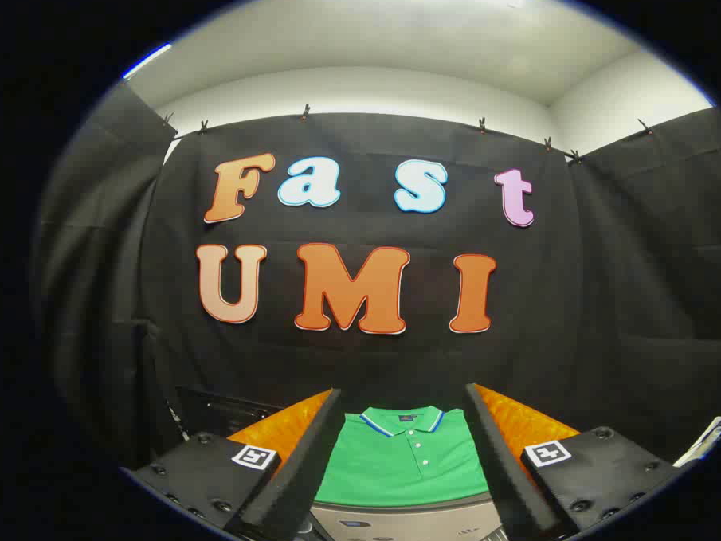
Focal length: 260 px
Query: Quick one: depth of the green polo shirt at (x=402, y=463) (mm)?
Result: Depth: 317 millimetres.
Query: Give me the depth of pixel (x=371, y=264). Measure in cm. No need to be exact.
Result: Somewhere near 90 centimetres.
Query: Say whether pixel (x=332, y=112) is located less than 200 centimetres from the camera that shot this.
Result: Yes.
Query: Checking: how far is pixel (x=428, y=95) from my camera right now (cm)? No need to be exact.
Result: Close to 104 centimetres.
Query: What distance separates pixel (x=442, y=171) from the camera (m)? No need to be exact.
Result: Roughly 0.93 metres from the viewpoint.
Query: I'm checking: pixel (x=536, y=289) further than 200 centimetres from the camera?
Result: No.
